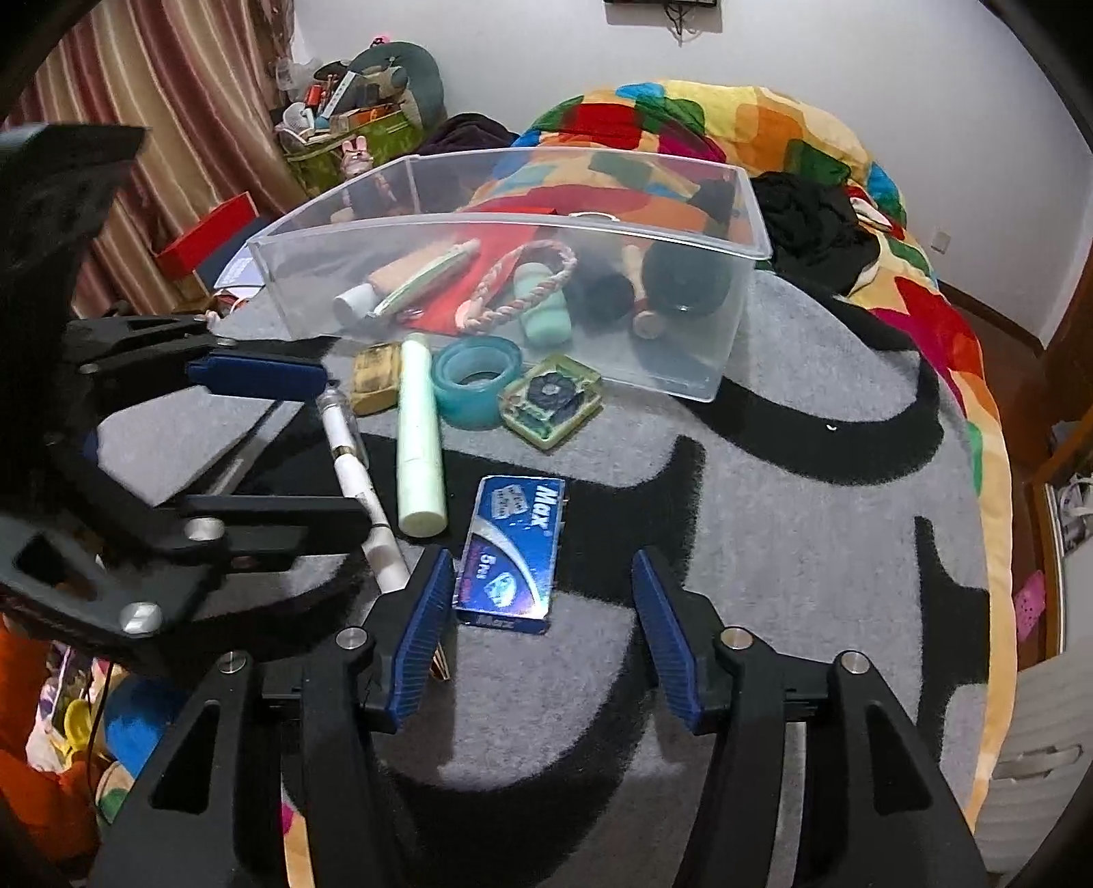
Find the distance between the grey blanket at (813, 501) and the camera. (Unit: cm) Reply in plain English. In camera coordinates, the grey blanket at (813, 501) has a depth of 13.4 cm.
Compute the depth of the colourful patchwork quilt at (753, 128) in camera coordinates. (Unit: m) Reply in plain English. The colourful patchwork quilt at (753, 128) appears at a camera distance of 0.535 m.
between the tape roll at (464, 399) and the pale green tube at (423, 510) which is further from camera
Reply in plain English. Of the tape roll at (464, 399) and the pale green tube at (423, 510), the more distant from the viewpoint is the tape roll.
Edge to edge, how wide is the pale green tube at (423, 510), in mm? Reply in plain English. The width across the pale green tube at (423, 510) works out to 15 mm.
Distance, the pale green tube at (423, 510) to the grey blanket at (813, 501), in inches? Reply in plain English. Straight-line distance, the pale green tube at (423, 510) to the grey blanket at (813, 501): 5.5 in.
